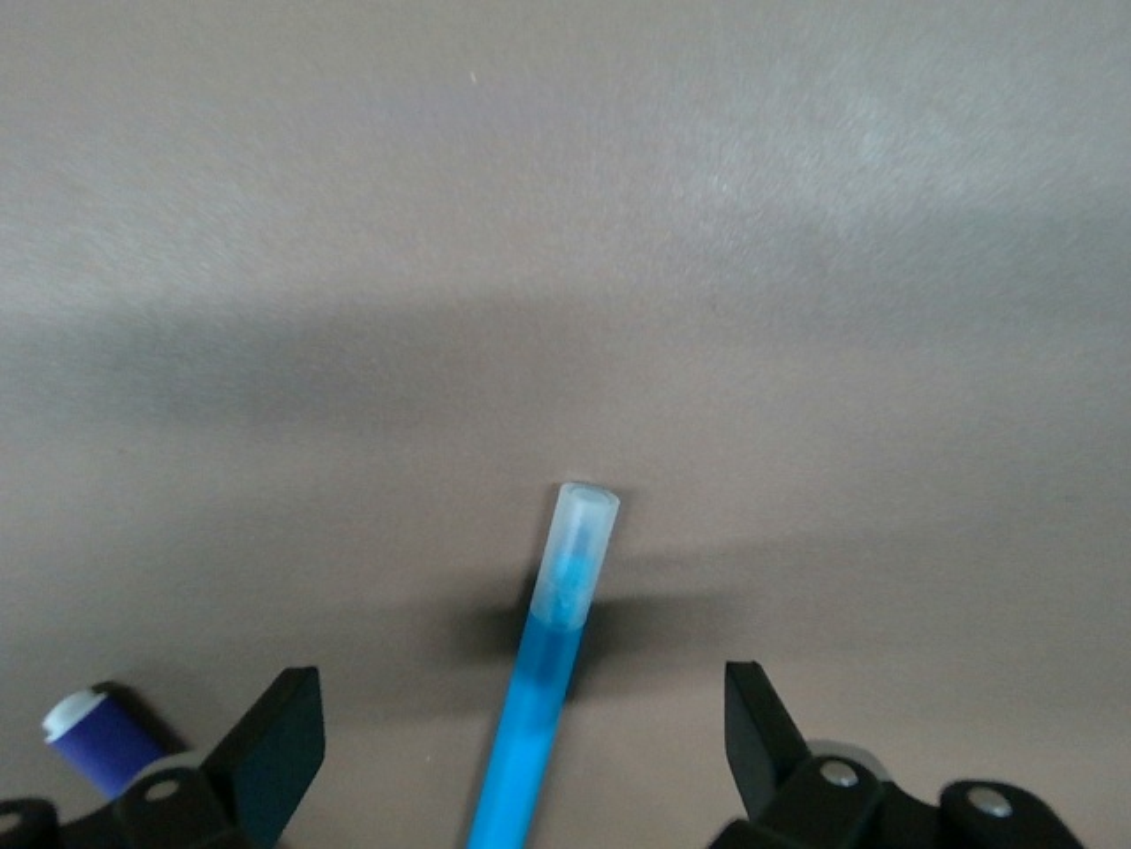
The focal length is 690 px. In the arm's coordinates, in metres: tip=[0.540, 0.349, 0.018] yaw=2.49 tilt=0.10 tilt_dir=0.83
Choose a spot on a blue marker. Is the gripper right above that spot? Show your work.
Blue marker: at (571, 561)
Going straight down, the gripper lands at: (528, 642)
Error right in the picture ≈ 0.011 m
Error up in the picture ≈ 0.021 m
Picture right, in the arm's axes = (cos(yaw), sin(yaw)) = (cos(2.49), sin(2.49)) = (-0.795, 0.606)
Picture up, in the arm's axes = (-sin(yaw), cos(yaw)) = (-0.606, -0.795)
Move = error right × picture right + error up × picture up = 0.011 × (-0.795, 0.606) + 0.021 × (-0.606, -0.795) = (-0.021, -0.010) m
New position = tip + move = (0.540, 0.349) + (-0.021, -0.010) = (0.519, 0.339) m
Length of the move = √((-0.021)² + (-0.010)²) = 0.023 m
Lined up (within 0.02 m)? 0.023 ≥ 0.02, so no
